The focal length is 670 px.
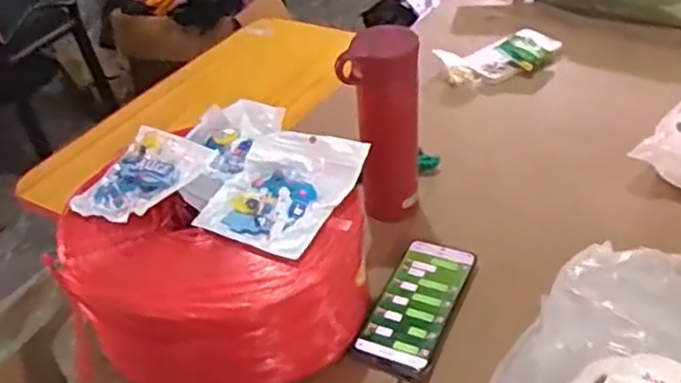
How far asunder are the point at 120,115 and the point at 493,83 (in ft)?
1.90

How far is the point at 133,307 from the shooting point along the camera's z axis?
527 millimetres

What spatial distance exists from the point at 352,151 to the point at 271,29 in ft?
2.06

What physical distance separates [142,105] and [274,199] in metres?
0.55

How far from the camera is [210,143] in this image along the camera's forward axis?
2.259 ft

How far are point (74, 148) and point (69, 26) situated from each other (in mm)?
1295

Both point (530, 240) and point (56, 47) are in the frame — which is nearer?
point (530, 240)

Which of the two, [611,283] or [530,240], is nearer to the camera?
[611,283]

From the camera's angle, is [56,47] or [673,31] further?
[56,47]

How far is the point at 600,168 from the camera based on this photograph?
82.7 centimetres

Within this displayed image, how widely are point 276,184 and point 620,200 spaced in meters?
0.42

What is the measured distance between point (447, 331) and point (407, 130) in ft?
0.70

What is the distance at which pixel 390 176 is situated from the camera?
0.74 metres

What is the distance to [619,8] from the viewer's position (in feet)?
3.82

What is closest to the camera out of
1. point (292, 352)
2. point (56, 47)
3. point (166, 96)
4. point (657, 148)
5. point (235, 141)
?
point (292, 352)

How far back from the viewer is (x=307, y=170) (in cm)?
65.3

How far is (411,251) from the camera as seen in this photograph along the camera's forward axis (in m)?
0.72

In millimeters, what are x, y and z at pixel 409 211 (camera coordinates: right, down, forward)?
(80, 23, 777)

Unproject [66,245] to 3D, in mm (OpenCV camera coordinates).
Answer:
(-247, 48, 605)

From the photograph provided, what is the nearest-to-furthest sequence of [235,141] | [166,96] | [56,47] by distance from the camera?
[235,141]
[166,96]
[56,47]

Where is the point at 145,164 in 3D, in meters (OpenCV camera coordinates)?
(-0.190, -0.026, 0.652)

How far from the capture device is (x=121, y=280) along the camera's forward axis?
0.56 metres

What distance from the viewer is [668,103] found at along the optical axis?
3.012ft
